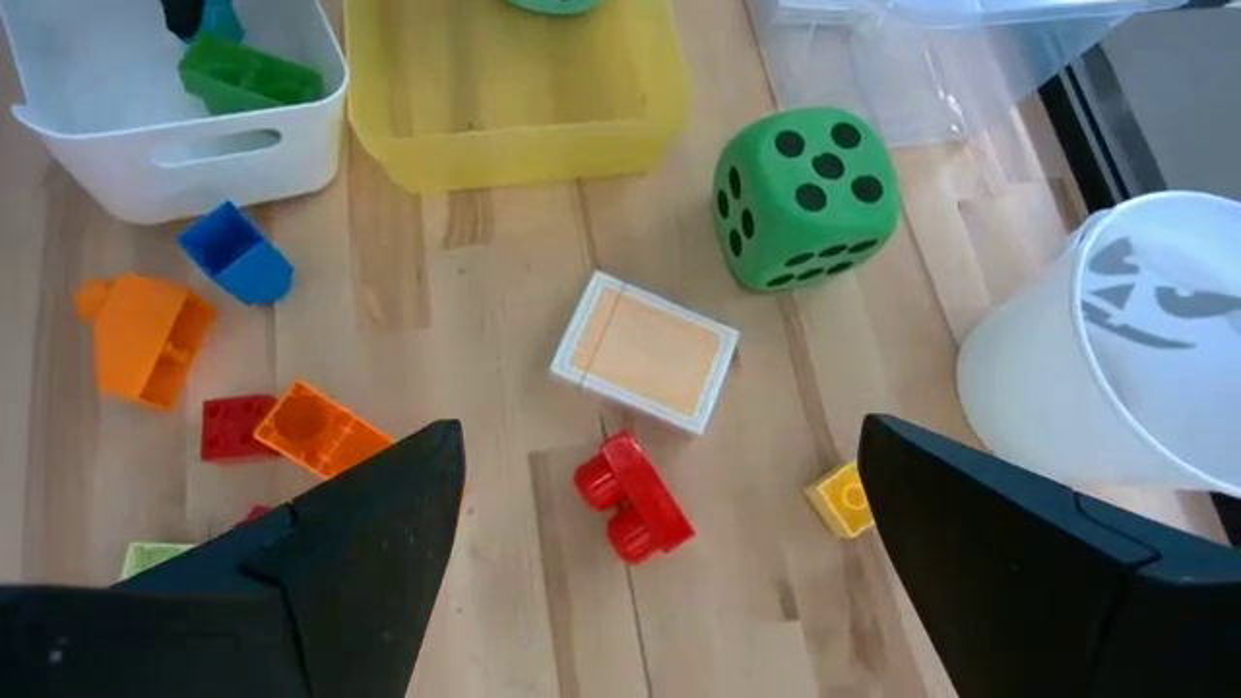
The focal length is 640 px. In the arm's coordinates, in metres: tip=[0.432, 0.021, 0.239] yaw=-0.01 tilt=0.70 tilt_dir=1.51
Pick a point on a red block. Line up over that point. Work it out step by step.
Red block: at (617, 481)
Spot straight below the gripper: (619, 529)
Gap right in the picture ≈ -0.001 m
Gap up in the picture ≈ 0.023 m
Picture right, in the arm's axes = (cos(yaw), sin(yaw)) = (cos(-0.01), sin(-0.01)) = (1.000, -0.010)
Picture up, in the arm's axes = (-sin(yaw), cos(yaw)) = (0.010, 1.000)
Move = gap right · picture right + gap up · picture up = -0.001 · (1.000, -0.010) + 0.023 · (0.010, 1.000) = (-0.001, 0.023) m
Goal = tip + move = (0.432, 0.021) + (-0.001, 0.023) = (0.431, 0.044) m
Distance to move = √((-0.001)² + 0.023²) = 0.023 m
Lined up to begin with (within 0.02 m)? 0.023 ≥ 0.02, so no
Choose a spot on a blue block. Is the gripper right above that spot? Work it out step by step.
Blue block: at (225, 245)
Spot straight below the gripper: (619, 529)
Gap right in the picture ≈ -0.204 m
Gap up in the picture ≈ 0.137 m
Picture right, in the arm's axes = (cos(yaw), sin(yaw)) = (cos(-0.01), sin(-0.01)) = (1.000, -0.010)
Picture up, in the arm's axes = (-sin(yaw), cos(yaw)) = (0.010, 1.000)
Move = gap right · picture right + gap up · picture up = -0.204 · (1.000, -0.010) + 0.137 · (0.010, 1.000) = (-0.203, 0.139) m
Goal = tip + move = (0.432, 0.021) + (-0.203, 0.139) = (0.229, 0.160) m
Distance to move = √((-0.203)² + 0.139²) = 0.246 m
Lined up (within 0.02 m)? 0.246 ≥ 0.02, so no
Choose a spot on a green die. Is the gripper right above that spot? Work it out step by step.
Green die: at (807, 194)
Spot straight below the gripper: (619, 529)
Gap right in the picture ≈ 0.093 m
Gap up in the picture ≈ 0.161 m
Picture right, in the arm's axes = (cos(yaw), sin(yaw)) = (cos(-0.01), sin(-0.01)) = (1.000, -0.010)
Picture up, in the arm's axes = (-sin(yaw), cos(yaw)) = (0.010, 1.000)
Move = gap right · picture right + gap up · picture up = 0.093 · (1.000, -0.010) + 0.161 · (0.010, 1.000) = (0.095, 0.160) m
Goal = tip + move = (0.432, 0.021) + (0.095, 0.160) = (0.527, 0.181) m
Distance to move = √(0.095² + 0.160²) = 0.186 m
Lined up (within 0.02 m)? 0.186 ≥ 0.02, so no
